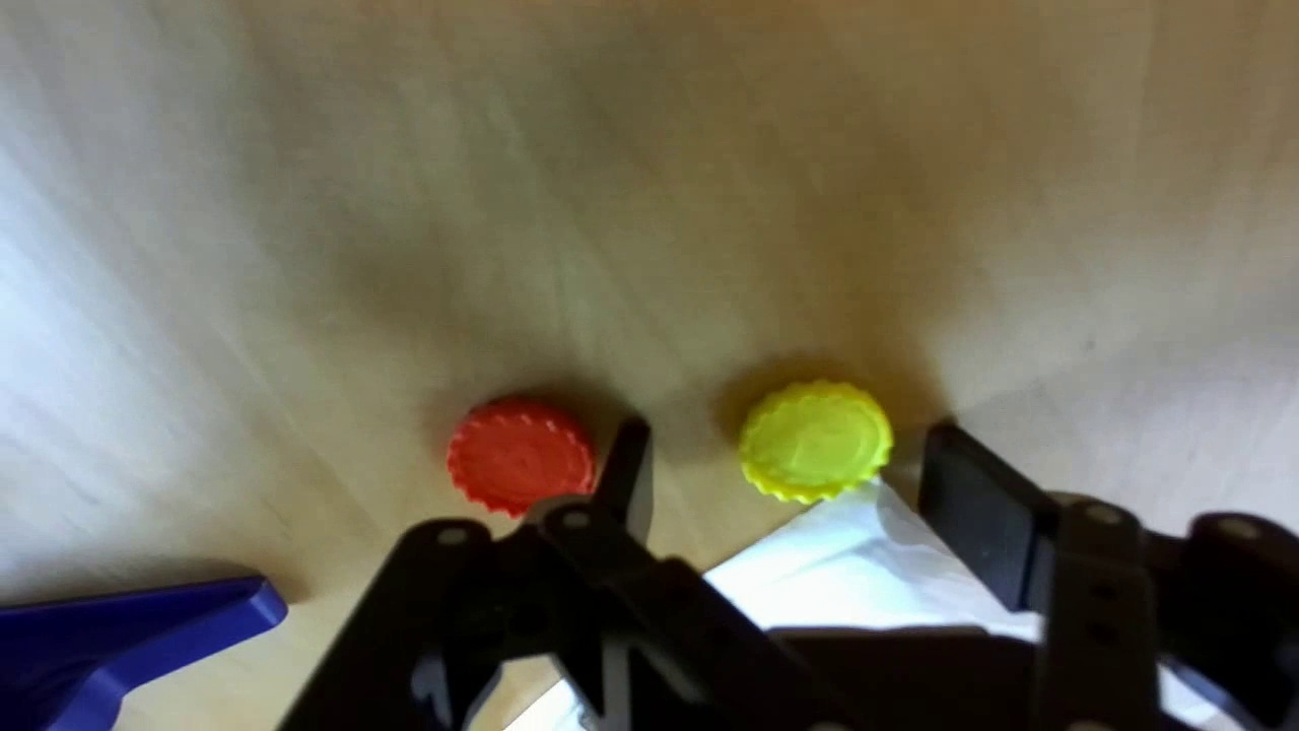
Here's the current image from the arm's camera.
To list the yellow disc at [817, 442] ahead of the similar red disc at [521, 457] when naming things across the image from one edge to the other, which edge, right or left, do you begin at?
right

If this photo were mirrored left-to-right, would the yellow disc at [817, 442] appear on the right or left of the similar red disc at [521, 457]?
left

